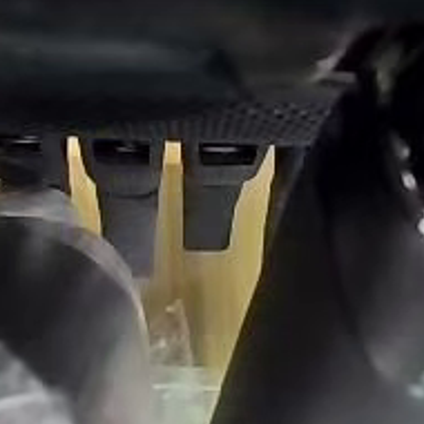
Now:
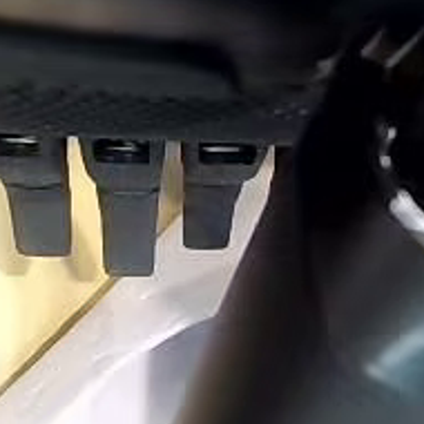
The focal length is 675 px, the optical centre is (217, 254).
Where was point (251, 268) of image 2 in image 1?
on the gripper
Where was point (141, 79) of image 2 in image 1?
on the gripper
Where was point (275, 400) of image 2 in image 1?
on the gripper
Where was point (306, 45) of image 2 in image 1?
on the gripper
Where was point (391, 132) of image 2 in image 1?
on the gripper
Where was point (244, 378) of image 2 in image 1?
on the gripper
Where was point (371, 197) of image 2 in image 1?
on the gripper
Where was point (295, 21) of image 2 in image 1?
on the gripper
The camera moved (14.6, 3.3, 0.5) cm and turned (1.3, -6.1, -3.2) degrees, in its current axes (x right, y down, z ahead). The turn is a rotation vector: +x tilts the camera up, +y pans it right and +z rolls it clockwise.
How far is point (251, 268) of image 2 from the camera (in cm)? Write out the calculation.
Same point in image 1: it moves with the camera, so can't triangulate
Estimated depth ~ 7.2 cm
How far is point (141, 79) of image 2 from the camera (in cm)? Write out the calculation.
Same point in image 1: it moves with the camera, so can't triangulate
Estimated depth ~ 6.7 cm
